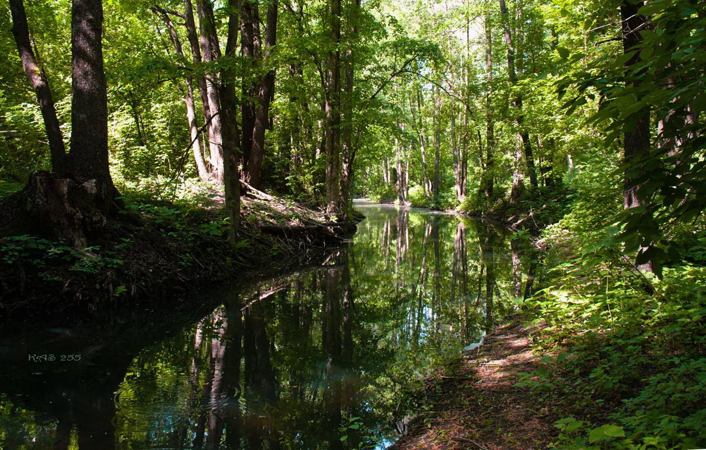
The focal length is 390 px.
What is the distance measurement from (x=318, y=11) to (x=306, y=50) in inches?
117

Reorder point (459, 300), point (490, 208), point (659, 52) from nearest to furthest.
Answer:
point (659, 52), point (459, 300), point (490, 208)

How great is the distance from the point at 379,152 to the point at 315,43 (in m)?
12.0

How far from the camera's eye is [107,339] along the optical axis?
220 inches

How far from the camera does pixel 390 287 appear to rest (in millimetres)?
8766

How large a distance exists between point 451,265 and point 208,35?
8.94 meters

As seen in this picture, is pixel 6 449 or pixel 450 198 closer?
pixel 6 449

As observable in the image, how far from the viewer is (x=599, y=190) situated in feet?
23.3

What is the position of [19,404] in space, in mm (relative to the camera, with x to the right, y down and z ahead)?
(-3214, 1730, 3789)

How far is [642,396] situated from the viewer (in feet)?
9.20

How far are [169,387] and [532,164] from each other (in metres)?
18.4

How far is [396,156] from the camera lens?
41562mm

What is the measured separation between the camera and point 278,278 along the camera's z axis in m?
9.89

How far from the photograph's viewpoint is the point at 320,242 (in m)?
14.4

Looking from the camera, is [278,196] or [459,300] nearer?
[459,300]

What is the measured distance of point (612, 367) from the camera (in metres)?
3.53

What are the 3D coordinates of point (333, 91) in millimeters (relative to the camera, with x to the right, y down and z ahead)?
(-733, -5131, 15086)

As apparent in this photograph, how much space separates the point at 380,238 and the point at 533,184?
25.9 ft

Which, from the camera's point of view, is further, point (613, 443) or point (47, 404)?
point (47, 404)

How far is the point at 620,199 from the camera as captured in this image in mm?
7422

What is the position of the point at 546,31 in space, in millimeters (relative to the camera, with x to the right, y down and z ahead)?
(9867, -9837, 20031)

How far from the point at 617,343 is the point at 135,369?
5.25 m

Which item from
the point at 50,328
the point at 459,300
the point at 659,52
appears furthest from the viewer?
the point at 459,300
